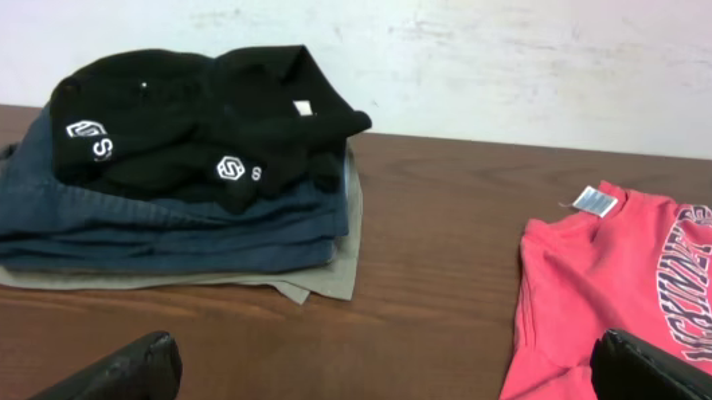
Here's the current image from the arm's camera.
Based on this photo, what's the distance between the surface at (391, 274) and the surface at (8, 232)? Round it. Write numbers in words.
ten inches
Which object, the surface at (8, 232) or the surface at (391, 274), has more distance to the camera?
the surface at (391, 274)
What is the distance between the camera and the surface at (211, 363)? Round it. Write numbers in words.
eleven inches
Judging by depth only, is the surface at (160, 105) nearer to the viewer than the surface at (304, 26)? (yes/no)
yes
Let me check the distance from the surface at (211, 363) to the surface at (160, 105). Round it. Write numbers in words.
eight inches
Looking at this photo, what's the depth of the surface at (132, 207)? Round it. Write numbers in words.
twelve inches
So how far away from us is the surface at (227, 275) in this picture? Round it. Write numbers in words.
thirteen inches
